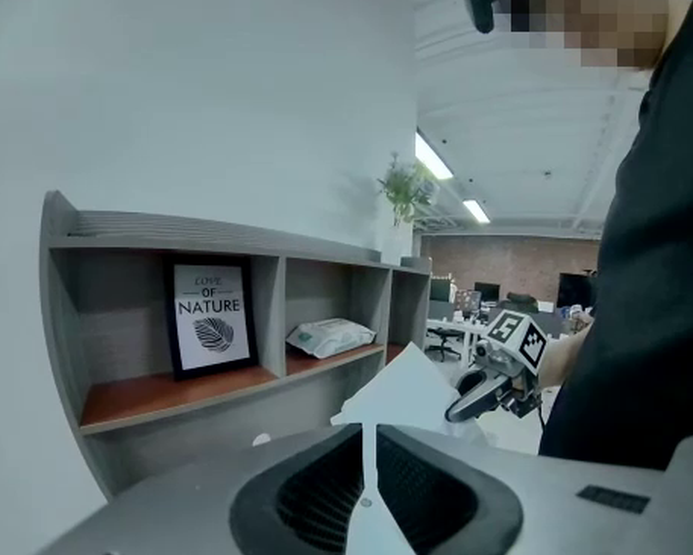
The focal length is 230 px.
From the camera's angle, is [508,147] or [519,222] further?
[519,222]

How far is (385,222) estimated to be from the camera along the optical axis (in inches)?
30.95

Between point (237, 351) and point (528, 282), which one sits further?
point (528, 282)

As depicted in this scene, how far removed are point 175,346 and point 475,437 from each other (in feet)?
1.655

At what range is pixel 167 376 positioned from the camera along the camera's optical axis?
318mm

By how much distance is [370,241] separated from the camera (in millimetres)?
731

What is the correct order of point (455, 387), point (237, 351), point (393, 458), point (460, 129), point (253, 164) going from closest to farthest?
point (393, 458) < point (455, 387) < point (237, 351) < point (253, 164) < point (460, 129)

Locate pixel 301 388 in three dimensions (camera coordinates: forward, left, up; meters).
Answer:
(0.549, 0.124, -0.287)

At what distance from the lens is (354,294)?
2.187ft

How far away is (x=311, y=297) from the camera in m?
0.574

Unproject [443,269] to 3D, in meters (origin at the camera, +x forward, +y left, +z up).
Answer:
(4.865, -2.161, 0.226)

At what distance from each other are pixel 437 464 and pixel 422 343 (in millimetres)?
782

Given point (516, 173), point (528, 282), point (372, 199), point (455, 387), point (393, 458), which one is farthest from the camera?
point (528, 282)

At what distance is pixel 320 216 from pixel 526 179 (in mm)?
3744

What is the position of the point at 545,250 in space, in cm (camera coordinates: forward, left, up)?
(372.5, -401.0, 68.5)

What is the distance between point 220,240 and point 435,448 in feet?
1.459

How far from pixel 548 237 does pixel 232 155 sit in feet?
17.920

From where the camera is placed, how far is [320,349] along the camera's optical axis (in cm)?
46.2

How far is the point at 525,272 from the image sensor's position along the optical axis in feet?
12.832

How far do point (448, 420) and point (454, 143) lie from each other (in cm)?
312.2

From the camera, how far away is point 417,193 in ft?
1.978

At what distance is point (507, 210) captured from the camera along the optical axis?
3870mm

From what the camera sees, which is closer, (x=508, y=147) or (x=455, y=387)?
(x=455, y=387)
